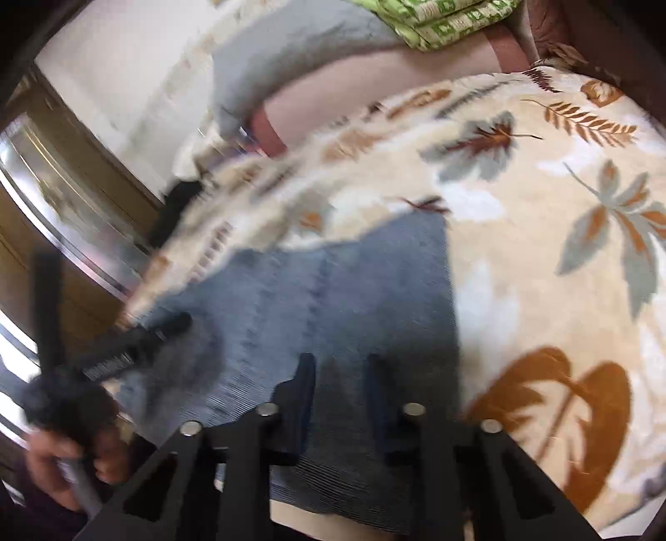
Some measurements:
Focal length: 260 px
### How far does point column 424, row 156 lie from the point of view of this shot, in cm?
25.6 centimetres.

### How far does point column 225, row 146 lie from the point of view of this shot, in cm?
66.7 centimetres.

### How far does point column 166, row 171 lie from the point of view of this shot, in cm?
106.0 centimetres.

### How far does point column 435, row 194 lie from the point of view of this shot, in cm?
21.2 centimetres.

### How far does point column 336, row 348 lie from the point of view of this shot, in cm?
15.7 centimetres.

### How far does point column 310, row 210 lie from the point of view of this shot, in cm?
31.6 centimetres.

